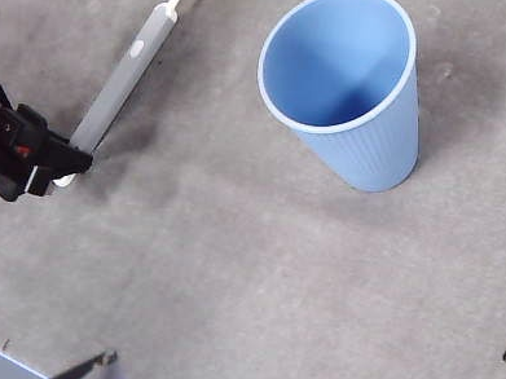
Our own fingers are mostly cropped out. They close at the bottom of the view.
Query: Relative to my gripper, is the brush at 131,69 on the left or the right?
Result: Left.
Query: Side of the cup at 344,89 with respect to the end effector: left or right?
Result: Right.
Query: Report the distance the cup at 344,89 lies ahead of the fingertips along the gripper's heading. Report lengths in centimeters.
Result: 26.8cm.
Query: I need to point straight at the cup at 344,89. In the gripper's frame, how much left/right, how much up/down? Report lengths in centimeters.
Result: Right 1.1cm and up 3.6cm.
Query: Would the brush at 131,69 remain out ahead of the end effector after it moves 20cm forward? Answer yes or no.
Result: Yes.
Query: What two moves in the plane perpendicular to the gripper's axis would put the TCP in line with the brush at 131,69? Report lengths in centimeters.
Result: Left 15.4cm and up 4.2cm.
